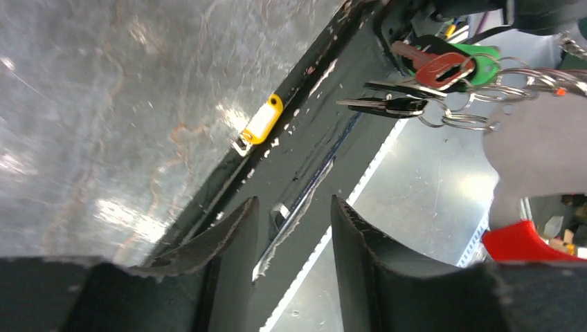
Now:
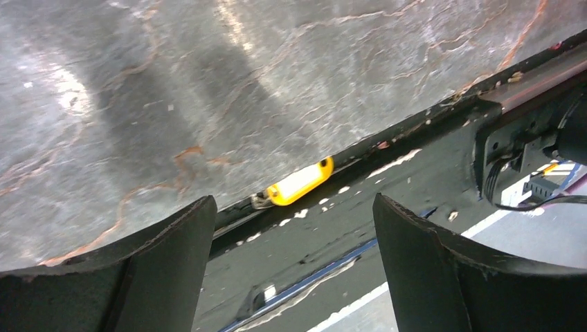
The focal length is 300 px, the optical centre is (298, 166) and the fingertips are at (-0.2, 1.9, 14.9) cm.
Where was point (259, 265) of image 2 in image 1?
[265, 192]
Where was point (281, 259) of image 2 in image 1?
[278, 182]
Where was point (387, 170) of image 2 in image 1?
[320, 85]
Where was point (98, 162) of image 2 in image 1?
[123, 161]
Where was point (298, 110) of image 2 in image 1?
[234, 69]
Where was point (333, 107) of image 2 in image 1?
[257, 56]
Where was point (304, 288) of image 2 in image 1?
[306, 197]
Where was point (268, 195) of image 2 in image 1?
[245, 139]
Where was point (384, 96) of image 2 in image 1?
[289, 32]
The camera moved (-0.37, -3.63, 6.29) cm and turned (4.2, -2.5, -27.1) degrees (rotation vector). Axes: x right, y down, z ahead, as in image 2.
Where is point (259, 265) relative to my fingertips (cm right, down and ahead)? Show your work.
Match in image 1: (265, 192)
Lens distortion: small
Without the rotation = (265, 192) rotated by (-4.2, 2.5, 27.1) degrees = (264, 198)
Disparity in y = 198 - 265 = -67 px
Pixels from centre = 198 - 166 = 32 px
Depth = (focal length × move down - pixels from centre × move ahead) / disparity = (300 × (-3.63) - 32 × 6.29) / (-67) = (-1089 - 201.28) / (-67) = -1290.28 / (-67) = 19.3 cm
Right of the camera = (x - centre x) × depth / focal length = (259 - 298) × 19.3 / 300 = -2.5 cm
Down from the camera = (y - centre y) × depth / focal length = (265 - 166) × 19.3 / 300 = 6.4 cm
From the fingertips = (right, down, depth) - fingertips = (-2.5, 6.4, 19.3) - (-0.2, 1.9, 14.9) = (-2.3, 4.5, 4.4) cm
Is that point where the fingertips would close? no
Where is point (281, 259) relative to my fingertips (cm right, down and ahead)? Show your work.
Match in image 1: (278, 182)
Lens distortion: small
Without the rotation = (278, 182) rotated by (-4.2, 2.5, 27.1) degrees = (280, 195)
Disparity in y = 195 - 259 = -64 px
Pixels from centre = 195 - 166 = 29 px
Depth = (focal length × move down - pixels from centre × move ahead) / disparity = (300 × (-3.63) - 29 × 6.29) / (-64) = (-1089 - 182.41) / (-64) = -1271.41 / (-64) = 19.9 cm
Right of the camera = (x - centre x) × depth / focal length = (281 - 298) × 19.9 / 300 = -1.1 cm
Down from the camera = (y - centre y) × depth / focal length = (259 - 166) × 19.9 / 300 = 6.2 cm
From the fingertips = (right, down, depth) - fingertips = (-1.1, 6.2, 19.9) - (-0.2, 1.9, 14.9) = (-0.9, 4.3, 5.0) cm
Is that point where the fingertips would close? no
